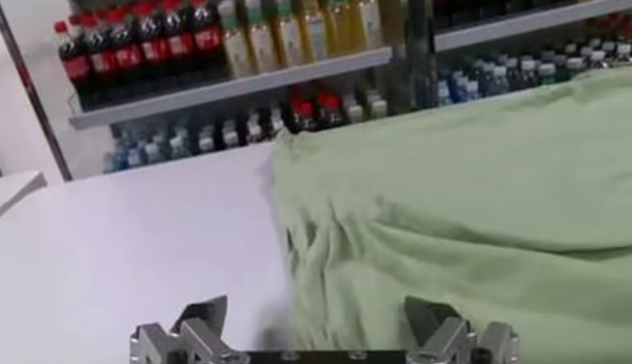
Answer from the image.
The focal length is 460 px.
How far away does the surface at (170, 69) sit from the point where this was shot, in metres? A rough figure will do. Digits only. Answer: 1.24
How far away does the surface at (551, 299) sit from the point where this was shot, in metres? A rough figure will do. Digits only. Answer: 0.21
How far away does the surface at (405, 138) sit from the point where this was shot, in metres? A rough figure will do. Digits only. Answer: 0.42
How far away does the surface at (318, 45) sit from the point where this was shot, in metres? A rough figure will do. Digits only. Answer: 1.25
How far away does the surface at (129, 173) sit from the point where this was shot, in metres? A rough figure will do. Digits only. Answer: 0.47
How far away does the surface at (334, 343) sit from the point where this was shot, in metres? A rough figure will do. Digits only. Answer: 0.21
